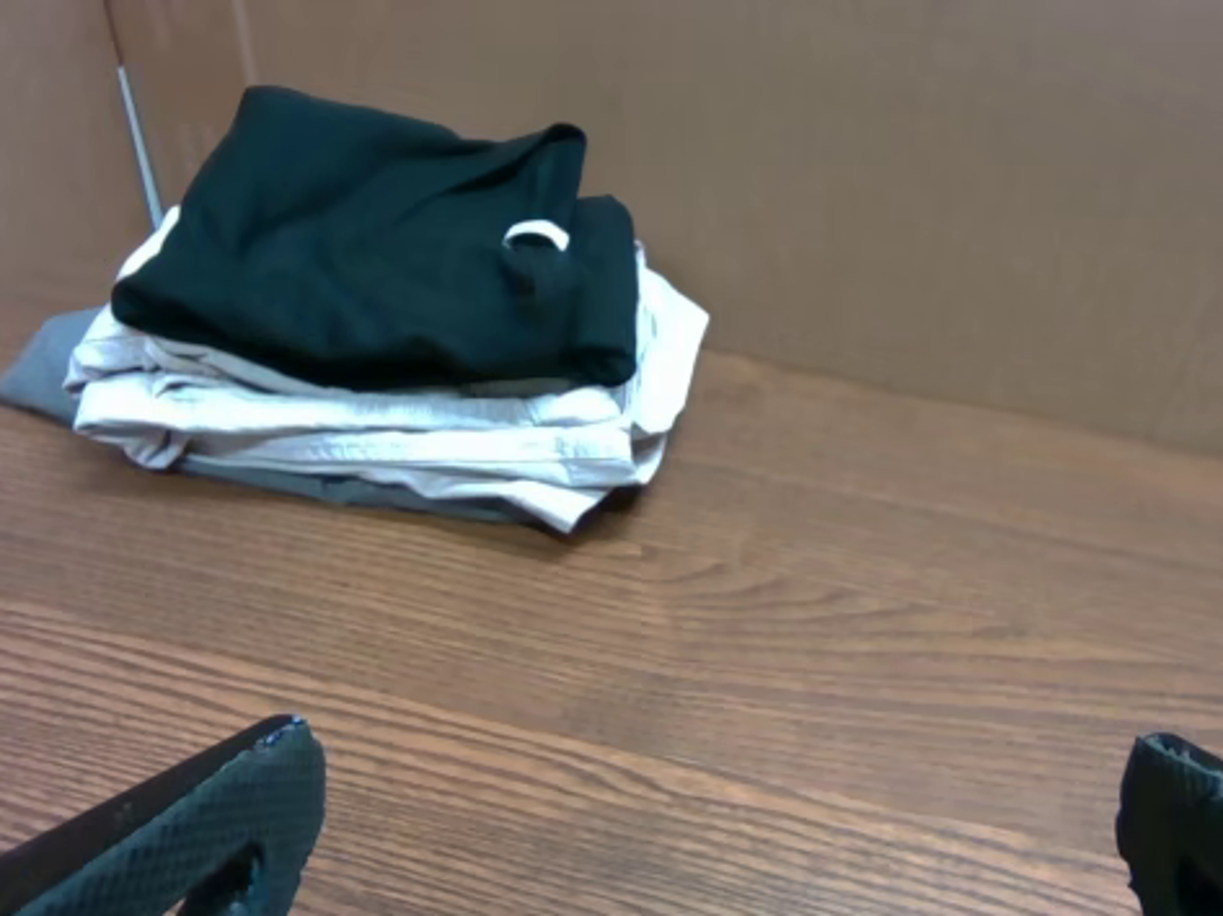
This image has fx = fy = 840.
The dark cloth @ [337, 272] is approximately 21.3 centimetres in width.
